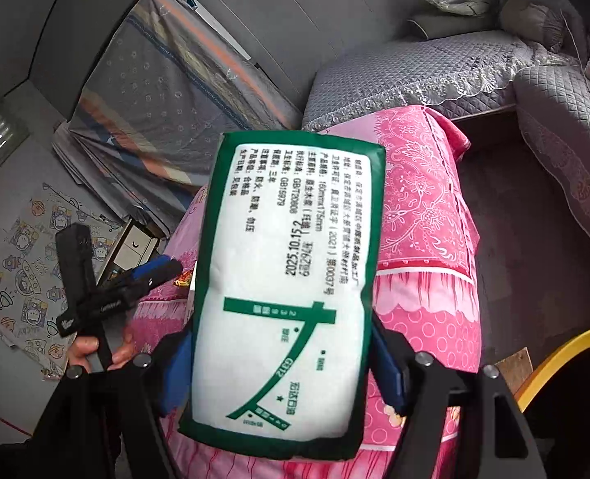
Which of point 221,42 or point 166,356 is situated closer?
point 166,356

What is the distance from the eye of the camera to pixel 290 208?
9.9 centimetres

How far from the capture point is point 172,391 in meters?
0.067

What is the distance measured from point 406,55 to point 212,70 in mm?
1052

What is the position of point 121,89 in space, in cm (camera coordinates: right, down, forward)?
(-116.0, -104.0, 117.9)

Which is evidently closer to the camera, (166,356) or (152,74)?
(166,356)

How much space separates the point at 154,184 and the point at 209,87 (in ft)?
3.392

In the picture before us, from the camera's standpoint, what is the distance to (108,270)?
2.007m

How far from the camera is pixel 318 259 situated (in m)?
0.092

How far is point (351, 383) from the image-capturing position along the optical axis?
82 millimetres

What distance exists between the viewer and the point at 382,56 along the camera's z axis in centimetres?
108.1

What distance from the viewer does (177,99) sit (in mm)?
1278

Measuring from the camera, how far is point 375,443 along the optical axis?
0.160 meters

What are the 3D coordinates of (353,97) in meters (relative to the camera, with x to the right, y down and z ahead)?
(0.237, -0.557, 0.862)

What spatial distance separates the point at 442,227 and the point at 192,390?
0.995 feet

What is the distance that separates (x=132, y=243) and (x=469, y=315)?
2.792 metres

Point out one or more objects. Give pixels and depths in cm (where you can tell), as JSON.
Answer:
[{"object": "green-and-white tissue pack", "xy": [282, 286], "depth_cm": 9.0}, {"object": "yellow-rimmed bin", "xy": [561, 359]}]

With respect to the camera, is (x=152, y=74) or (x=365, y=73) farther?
(x=152, y=74)
